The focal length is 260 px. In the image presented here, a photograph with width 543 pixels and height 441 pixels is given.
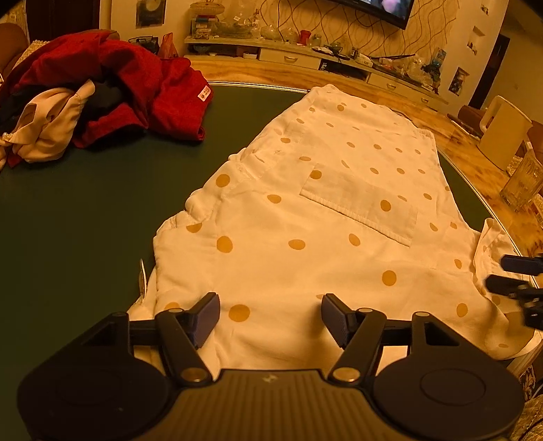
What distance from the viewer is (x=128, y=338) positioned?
6.8 centimetres

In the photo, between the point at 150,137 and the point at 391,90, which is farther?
the point at 391,90

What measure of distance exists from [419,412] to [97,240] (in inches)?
8.90

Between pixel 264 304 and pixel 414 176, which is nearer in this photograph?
pixel 264 304

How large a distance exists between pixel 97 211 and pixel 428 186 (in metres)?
0.378

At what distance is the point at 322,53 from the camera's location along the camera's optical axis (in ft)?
5.890

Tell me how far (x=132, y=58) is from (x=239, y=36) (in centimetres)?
195.5

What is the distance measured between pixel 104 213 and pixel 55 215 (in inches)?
2.27

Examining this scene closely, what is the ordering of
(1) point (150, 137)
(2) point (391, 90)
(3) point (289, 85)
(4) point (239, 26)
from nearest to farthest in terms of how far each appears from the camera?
(1) point (150, 137) → (3) point (289, 85) → (4) point (239, 26) → (2) point (391, 90)

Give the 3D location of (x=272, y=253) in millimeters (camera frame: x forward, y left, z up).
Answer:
(174, 0, -22)

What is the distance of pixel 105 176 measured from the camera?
231 mm

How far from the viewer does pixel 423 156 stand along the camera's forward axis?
375 mm

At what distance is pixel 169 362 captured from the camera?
0.060 metres

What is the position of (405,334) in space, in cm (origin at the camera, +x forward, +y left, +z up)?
(8.3, -5.1, -4.3)

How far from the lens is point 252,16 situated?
1712mm

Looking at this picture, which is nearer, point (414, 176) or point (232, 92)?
point (414, 176)

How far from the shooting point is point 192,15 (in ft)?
5.251

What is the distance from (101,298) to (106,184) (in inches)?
4.96

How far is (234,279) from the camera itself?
15.6 centimetres

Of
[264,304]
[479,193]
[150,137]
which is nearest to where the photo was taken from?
[264,304]

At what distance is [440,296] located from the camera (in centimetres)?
16.6

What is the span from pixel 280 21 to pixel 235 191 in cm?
237.7

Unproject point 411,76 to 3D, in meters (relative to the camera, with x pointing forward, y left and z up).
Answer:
(2.112, -1.436, 1.507)
